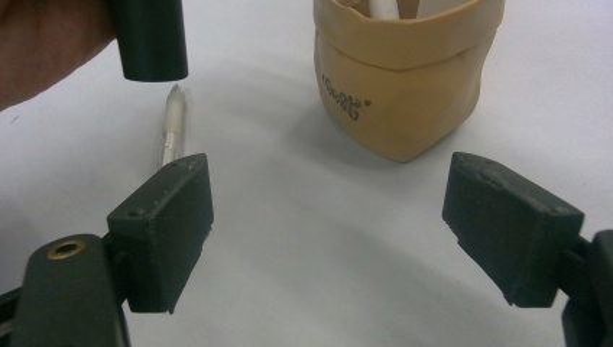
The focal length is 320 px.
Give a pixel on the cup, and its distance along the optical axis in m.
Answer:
(405,80), 0.120 m

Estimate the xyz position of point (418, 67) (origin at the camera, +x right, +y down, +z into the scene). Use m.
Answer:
(0.041, -0.039, 0.115)

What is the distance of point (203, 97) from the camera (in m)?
0.226

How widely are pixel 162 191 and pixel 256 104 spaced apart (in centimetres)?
14.4

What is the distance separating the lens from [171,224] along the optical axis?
0.242ft

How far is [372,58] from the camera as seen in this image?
0.116m

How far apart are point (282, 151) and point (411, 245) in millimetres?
87

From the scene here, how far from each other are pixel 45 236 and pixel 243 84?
0.152m

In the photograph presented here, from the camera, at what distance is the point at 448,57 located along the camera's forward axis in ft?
0.370

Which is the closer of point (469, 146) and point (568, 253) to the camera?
point (568, 253)

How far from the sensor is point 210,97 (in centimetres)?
22.5

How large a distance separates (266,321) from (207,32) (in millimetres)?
254

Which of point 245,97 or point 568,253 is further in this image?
point 245,97

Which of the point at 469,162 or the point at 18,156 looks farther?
the point at 18,156

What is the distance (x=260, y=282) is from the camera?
0.456ft

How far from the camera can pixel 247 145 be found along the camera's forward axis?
0.624ft

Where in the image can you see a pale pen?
(171, 126)

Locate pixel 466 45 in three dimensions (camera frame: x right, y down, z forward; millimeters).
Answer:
(58, -46, 112)

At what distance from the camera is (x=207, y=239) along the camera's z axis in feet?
0.515
